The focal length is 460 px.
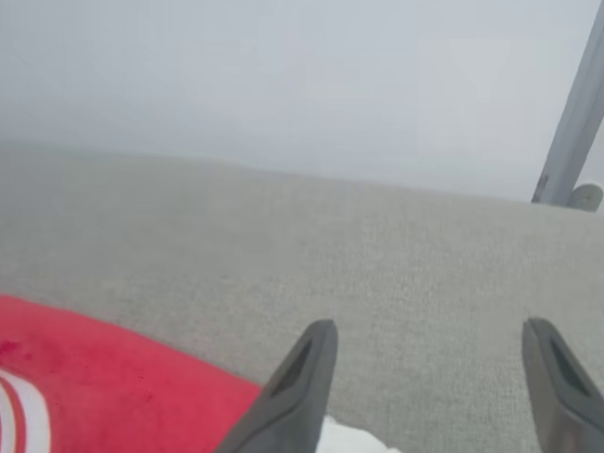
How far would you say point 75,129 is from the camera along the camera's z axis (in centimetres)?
63.2

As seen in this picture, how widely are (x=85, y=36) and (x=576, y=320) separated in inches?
21.76

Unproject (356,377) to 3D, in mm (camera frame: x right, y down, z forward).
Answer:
(29, 83, 249)

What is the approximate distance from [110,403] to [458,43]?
42.7 cm

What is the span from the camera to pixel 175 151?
2.044 ft

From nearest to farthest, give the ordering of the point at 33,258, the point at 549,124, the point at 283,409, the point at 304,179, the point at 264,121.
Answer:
the point at 283,409 < the point at 33,258 < the point at 304,179 < the point at 549,124 < the point at 264,121

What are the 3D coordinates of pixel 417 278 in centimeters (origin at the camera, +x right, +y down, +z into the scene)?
(7.7, 3.6, 30.5)

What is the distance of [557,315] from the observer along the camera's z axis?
0.28 metres

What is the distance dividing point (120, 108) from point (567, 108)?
517mm

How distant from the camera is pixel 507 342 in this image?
260 mm

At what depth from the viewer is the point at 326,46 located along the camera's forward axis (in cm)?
49.3

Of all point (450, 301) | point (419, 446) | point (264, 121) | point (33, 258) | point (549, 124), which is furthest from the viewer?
point (264, 121)

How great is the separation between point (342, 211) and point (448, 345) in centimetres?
14.5

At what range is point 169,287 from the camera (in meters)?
0.31

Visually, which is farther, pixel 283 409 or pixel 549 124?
pixel 549 124

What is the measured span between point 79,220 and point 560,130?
0.49 meters

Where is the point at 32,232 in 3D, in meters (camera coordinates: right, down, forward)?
(-0.177, 0.005, 0.355)

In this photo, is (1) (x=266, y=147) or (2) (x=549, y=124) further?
(1) (x=266, y=147)

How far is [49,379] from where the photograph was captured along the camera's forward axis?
23.4 cm

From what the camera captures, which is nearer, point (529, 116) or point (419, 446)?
point (419, 446)

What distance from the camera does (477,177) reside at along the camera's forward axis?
55.0 cm

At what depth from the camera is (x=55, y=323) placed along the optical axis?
260 millimetres

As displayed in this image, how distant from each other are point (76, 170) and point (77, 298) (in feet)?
0.50
